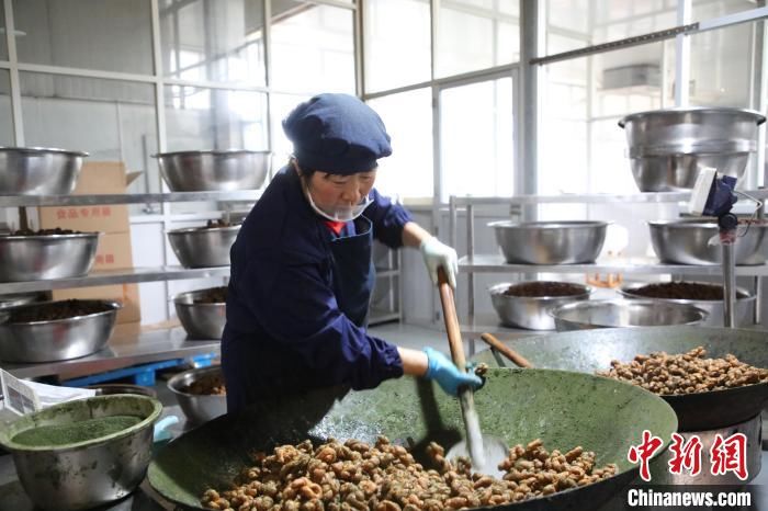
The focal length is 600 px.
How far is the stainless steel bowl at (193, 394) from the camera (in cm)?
281.6
